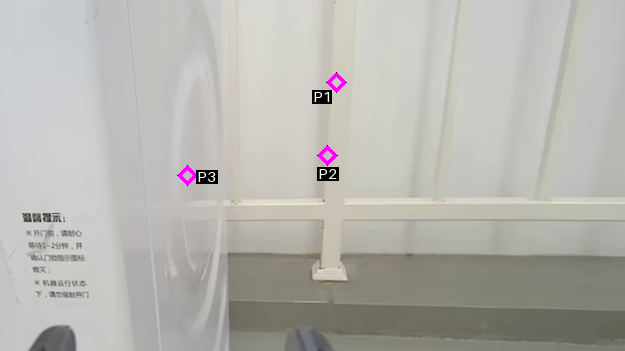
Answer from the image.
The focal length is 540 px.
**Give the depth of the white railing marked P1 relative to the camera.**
approximately 1.18 metres

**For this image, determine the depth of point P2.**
approximately 1.22 metres

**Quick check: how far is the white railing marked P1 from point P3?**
approximately 0.81 metres

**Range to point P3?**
approximately 0.41 metres

